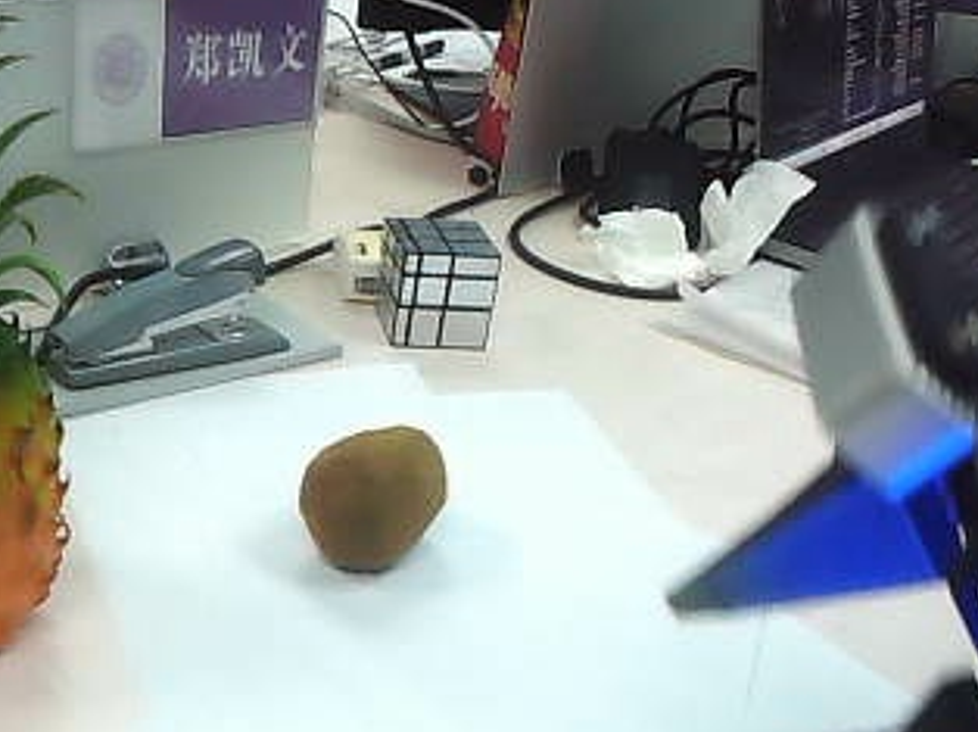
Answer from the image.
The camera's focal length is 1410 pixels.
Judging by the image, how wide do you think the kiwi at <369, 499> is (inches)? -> My estimate is 2.4 inches.
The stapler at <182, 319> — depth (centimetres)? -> Estimated at 74.0 centimetres.
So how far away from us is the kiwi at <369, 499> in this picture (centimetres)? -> The kiwi at <369, 499> sits about 58.5 centimetres away.
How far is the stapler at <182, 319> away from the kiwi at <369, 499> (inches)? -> Roughly 8.3 inches.
